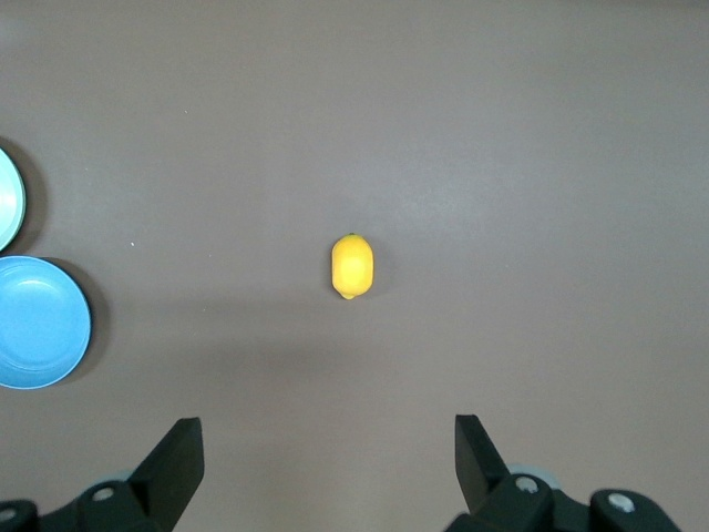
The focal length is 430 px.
> Would a gripper entering from the right border of the photo reach the blue plate located at (45, 316) sooner than one entering from the left border?
a: no
b: yes
a: no
> Which side of the image centre has room free of the blue plate located at (45, 316), right or left?
a: left
b: right
b: right
